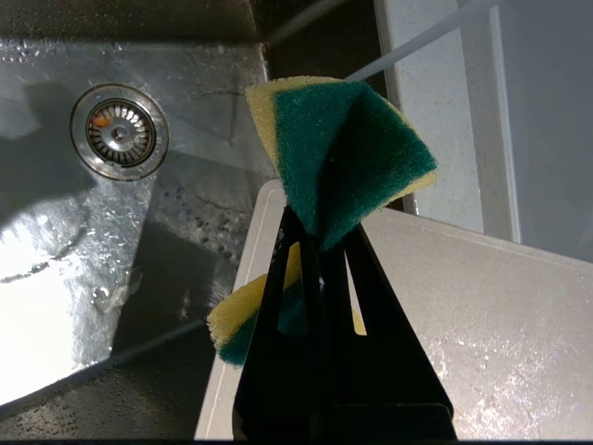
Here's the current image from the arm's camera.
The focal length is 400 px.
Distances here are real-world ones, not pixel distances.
Now find how far the spot at (69, 380) is from the spot at (86, 196). Tell me briefly. -> About 21.6 cm.
Now find how far the spot at (239, 126) is from the spot at (67, 103). Tell me briefly. -> About 23.7 cm.
Now find how far the spot at (91, 415) is from the spot at (16, 419). Tell me briefly. -> About 7.3 cm.
How far back from the lens is the spot at (91, 415)? Tell me briefly. -> 43.0 cm.
Is it the spot at (239, 126) or the spot at (67, 103) that's farther from the camera? Tell me briefly. -> The more distant is the spot at (239, 126).
Which lies at the greater depth: the spot at (16, 419) or the spot at (548, 72)? Tell me briefly. -> Probably the spot at (548, 72).
How far away does the spot at (86, 196) sit from the point where this was shot? Tell me briefly. -> Estimated at 47.4 cm.
